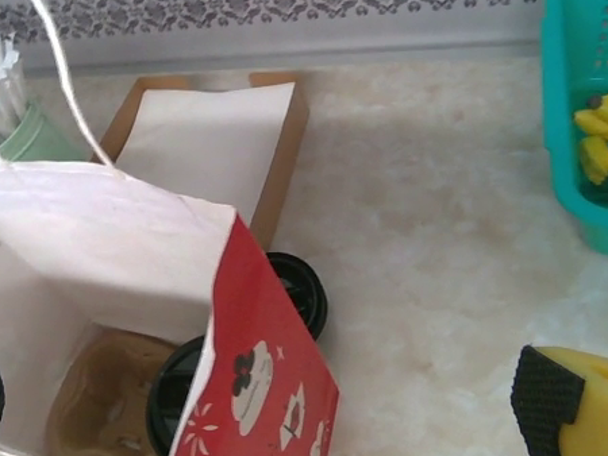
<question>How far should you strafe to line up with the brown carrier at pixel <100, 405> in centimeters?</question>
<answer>Left: 13.0 centimetres</answer>
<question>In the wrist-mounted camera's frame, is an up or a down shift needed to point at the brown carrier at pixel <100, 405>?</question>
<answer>Down</answer>
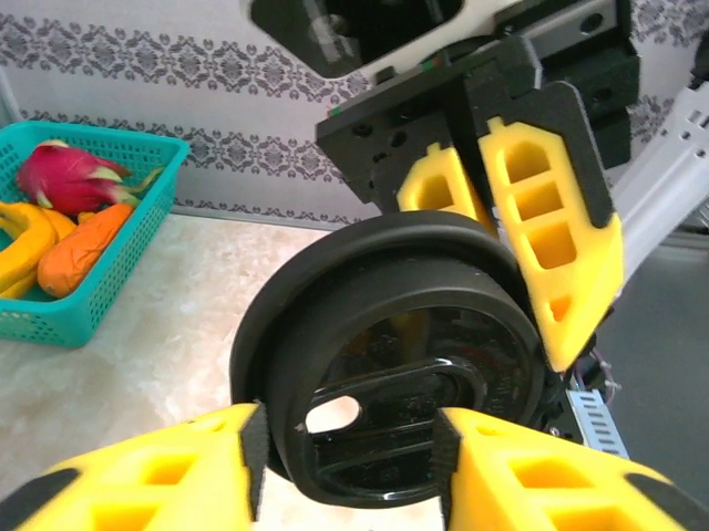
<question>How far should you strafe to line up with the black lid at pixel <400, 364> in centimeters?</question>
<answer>Right: 1.2 centimetres</answer>
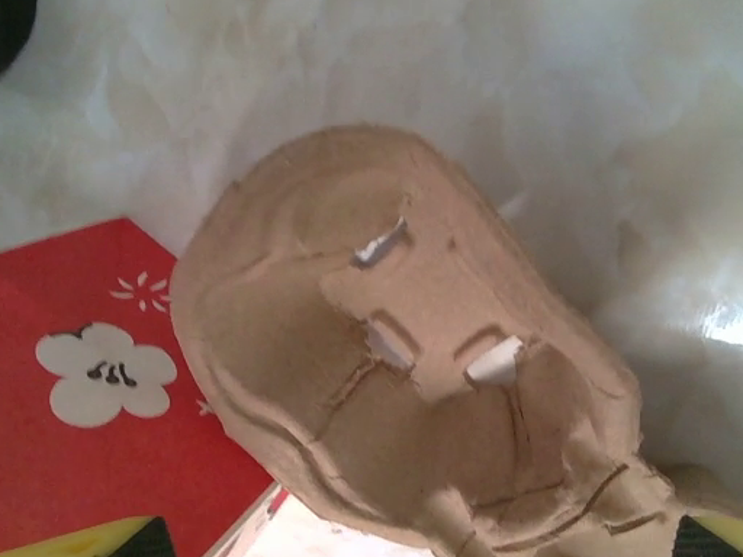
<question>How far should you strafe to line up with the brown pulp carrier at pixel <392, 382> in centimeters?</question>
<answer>Left: 0.9 centimetres</answer>
